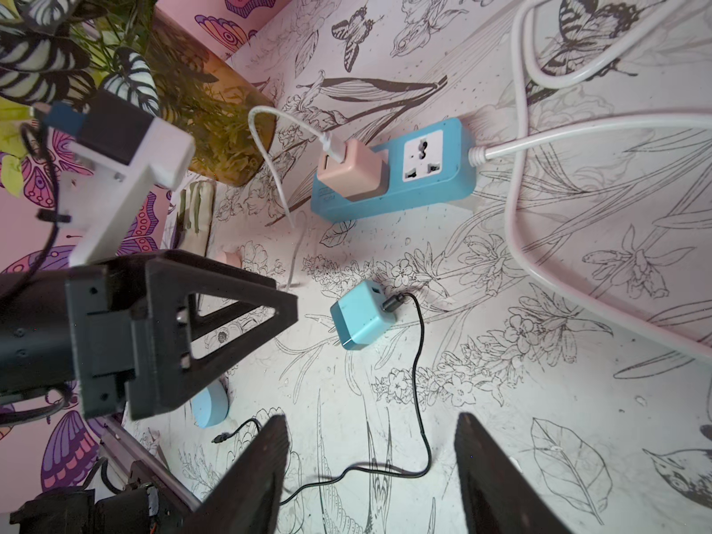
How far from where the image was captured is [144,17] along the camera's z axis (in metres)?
0.292

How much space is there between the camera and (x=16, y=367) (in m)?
0.142

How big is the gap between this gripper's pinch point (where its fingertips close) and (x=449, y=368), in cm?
14.0

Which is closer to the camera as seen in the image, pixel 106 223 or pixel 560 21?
pixel 106 223

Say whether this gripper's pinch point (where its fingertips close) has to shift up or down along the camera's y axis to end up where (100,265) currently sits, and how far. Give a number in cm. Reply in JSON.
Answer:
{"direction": "up", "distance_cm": 5.0}

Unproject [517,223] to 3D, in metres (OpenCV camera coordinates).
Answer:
(0.115, -0.029, 0.207)

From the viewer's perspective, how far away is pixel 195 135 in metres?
0.400

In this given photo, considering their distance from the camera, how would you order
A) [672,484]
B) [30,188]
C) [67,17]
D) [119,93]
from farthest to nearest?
[30,188]
[119,93]
[67,17]
[672,484]

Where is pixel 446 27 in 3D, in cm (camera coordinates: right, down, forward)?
(8.7, -21.4, 28.0)

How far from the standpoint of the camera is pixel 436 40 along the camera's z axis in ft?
0.936

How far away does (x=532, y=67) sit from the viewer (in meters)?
0.214

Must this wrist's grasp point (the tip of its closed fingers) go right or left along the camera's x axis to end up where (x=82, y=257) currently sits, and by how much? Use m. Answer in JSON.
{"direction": "left", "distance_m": 0.141}

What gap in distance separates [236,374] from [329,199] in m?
0.245

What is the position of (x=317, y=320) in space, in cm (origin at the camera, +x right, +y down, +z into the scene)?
(-3.9, 5.1, 31.6)

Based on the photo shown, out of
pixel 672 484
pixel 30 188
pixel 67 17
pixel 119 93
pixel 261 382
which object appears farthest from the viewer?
pixel 30 188

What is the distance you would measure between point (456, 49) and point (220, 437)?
470 millimetres

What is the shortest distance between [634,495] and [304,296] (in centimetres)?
28.5

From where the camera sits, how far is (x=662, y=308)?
15.2 cm

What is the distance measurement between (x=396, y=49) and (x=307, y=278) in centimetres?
25.1

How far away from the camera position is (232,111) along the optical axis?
1.352ft

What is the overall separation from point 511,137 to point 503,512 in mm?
228

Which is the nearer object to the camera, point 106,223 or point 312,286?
point 106,223

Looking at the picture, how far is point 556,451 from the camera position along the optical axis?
0.170 meters

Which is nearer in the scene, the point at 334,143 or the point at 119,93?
the point at 334,143

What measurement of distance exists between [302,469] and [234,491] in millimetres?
260

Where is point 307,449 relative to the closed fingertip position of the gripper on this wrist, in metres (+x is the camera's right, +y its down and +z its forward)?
(-0.051, 0.112, 0.195)

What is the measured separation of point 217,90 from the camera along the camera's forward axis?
39.6 cm
